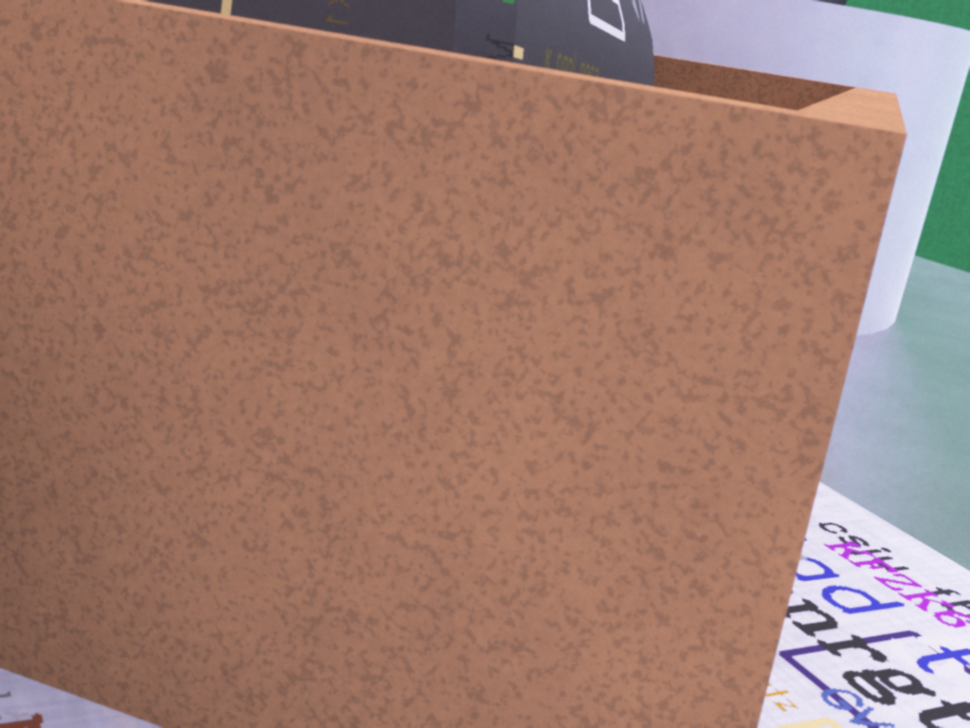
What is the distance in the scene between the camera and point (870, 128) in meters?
0.089

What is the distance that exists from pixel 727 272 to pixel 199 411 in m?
0.054

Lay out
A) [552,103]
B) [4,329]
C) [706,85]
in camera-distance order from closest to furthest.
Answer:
[552,103], [4,329], [706,85]

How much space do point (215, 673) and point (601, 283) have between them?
0.196 feet

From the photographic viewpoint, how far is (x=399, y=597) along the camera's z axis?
0.112 m

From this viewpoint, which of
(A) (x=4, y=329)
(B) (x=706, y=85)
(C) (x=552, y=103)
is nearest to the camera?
(C) (x=552, y=103)

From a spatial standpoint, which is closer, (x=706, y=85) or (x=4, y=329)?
(x=4, y=329)

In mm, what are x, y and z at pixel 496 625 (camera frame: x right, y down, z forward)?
(1, 25, 109)

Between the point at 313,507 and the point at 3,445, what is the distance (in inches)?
1.46

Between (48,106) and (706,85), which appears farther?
(706,85)

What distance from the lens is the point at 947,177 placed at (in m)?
2.953

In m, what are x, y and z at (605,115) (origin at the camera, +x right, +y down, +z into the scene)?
(0.010, -0.020, 0.095)

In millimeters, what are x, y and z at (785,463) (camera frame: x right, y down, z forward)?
(25, 8, 97)

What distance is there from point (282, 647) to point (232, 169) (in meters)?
0.048

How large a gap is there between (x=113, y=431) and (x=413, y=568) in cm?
3.5

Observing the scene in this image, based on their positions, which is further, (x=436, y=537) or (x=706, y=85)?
(x=706, y=85)

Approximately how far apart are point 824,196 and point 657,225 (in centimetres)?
1.3

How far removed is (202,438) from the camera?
115 millimetres

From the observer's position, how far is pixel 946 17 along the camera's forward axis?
288.0 cm

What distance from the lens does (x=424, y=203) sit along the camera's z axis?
0.335 ft

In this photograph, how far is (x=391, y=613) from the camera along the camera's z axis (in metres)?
0.113

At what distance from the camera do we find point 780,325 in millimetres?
94

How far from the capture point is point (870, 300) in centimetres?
36.1
